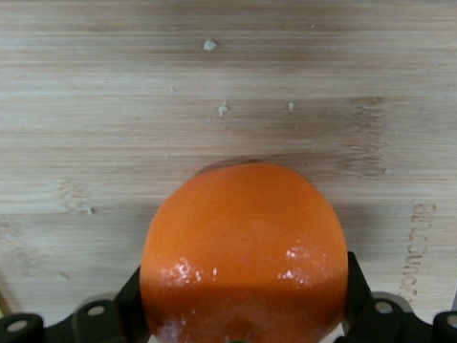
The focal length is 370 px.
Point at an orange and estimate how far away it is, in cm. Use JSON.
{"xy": [245, 266], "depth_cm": 10.7}
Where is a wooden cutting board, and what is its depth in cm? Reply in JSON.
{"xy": [377, 96], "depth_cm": 13.9}
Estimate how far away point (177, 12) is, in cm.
12.7
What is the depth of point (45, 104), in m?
0.141
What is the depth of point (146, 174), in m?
0.154
